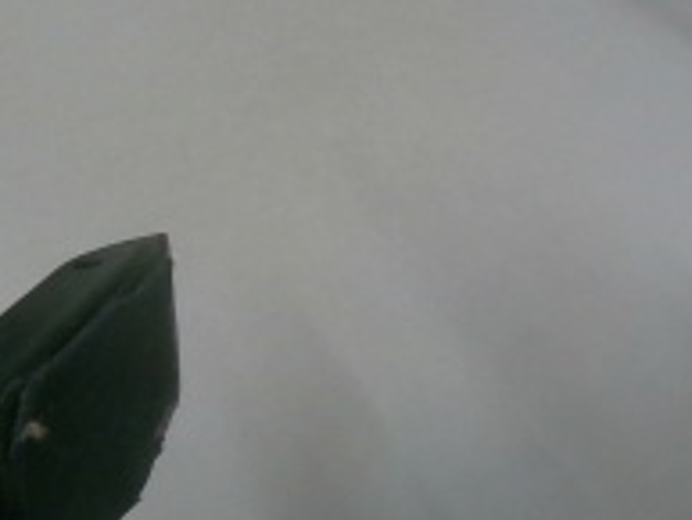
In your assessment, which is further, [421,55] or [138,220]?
[421,55]

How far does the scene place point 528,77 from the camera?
0.636 ft

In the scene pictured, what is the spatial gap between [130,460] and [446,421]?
0.073m

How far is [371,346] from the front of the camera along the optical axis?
0.155 meters

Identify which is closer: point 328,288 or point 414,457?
point 414,457

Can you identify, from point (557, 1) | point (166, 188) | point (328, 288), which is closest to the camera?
point (328, 288)

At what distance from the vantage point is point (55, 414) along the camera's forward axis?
0.070 metres

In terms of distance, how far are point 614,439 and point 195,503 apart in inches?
2.97

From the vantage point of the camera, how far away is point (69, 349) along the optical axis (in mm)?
73

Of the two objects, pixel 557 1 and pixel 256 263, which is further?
pixel 557 1

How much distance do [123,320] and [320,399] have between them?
0.072 metres

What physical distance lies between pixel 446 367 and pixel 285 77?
9.4 cm

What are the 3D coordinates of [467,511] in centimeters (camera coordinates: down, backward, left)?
(4.3, -13.4, -2.1)

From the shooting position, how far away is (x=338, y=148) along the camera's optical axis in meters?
0.186

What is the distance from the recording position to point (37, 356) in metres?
0.070

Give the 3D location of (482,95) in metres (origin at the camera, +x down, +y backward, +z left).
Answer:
(-0.041, -0.192, -0.034)

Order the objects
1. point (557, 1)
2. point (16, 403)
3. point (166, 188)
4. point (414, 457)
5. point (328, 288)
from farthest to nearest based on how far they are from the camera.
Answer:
point (557, 1), point (166, 188), point (328, 288), point (414, 457), point (16, 403)

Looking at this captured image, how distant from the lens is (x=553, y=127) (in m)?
0.183

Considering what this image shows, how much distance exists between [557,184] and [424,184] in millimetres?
30

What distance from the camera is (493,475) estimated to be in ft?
0.449

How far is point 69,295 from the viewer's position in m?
0.080

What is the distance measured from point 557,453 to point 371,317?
0.045 metres

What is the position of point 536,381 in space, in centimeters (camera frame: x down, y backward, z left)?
(2.3, -14.6, -3.6)
